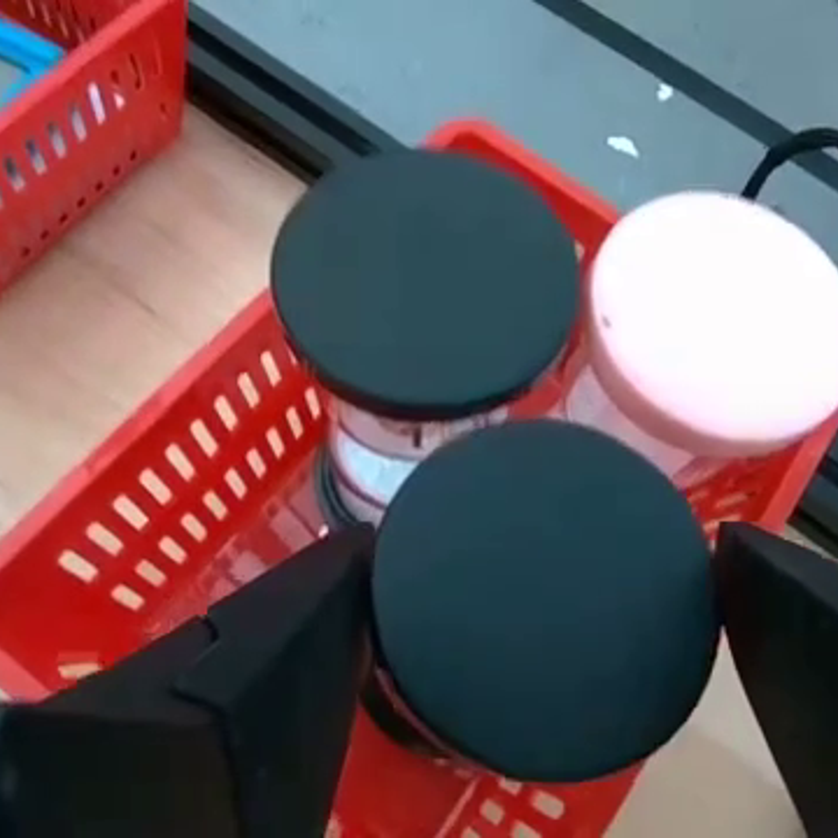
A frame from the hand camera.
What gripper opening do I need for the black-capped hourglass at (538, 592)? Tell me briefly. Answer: The real-world width of the black-capped hourglass at (538, 592) is close to 0.041 m.
